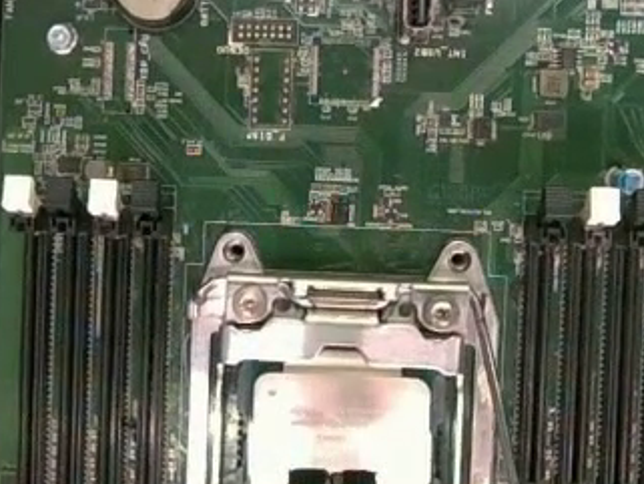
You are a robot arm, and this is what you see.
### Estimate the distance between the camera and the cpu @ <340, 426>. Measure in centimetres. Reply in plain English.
In this image, the depth of the cpu @ <340, 426> is roughly 19.3 centimetres.

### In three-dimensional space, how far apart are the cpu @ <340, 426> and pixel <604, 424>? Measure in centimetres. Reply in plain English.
The straight-line distance between the cpu @ <340, 426> and pixel <604, 424> is 6.4 centimetres.

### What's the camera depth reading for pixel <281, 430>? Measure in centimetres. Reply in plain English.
Measured from the camera, pixel <281, 430> is 19.4 centimetres away.

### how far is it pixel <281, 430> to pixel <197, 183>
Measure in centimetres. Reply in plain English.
Pixel <281, 430> and pixel <197, 183> are 6.4 centimetres apart.

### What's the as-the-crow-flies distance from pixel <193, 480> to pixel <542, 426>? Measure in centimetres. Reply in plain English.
Measured point to point, pixel <193, 480> and pixel <542, 426> are 8.7 centimetres apart.

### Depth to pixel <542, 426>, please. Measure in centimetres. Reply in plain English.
The picture puts pixel <542, 426> at a depth of 19.9 centimetres.

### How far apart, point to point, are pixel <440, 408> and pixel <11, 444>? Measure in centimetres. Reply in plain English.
Taking depth into account, pixel <440, 408> and pixel <11, 444> are 10.8 centimetres apart.

